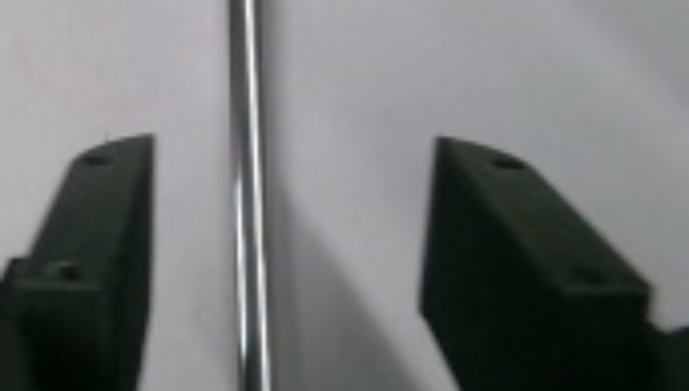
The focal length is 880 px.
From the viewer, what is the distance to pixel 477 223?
0.287 feet

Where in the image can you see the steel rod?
[243, 62]

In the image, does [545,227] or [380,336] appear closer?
[545,227]

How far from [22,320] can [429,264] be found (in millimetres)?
47

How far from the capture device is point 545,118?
0.470 ft

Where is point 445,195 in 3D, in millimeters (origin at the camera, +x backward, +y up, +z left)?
(-95, 0, -10)

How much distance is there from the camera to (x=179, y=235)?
5.34 inches

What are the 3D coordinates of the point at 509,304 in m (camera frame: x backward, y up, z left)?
(-0.081, -0.009, -0.014)

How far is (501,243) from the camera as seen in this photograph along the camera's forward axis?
82 millimetres

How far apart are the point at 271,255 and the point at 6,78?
0.188 feet

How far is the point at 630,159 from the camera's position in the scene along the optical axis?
14.1cm

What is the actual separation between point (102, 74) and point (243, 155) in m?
0.030

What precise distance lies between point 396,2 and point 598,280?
8.7 centimetres

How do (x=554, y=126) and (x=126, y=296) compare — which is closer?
(x=126, y=296)

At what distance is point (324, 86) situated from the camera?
145mm

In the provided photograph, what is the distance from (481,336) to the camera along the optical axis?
8.7cm

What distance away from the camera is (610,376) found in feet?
0.240

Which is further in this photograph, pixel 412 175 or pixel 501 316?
pixel 412 175
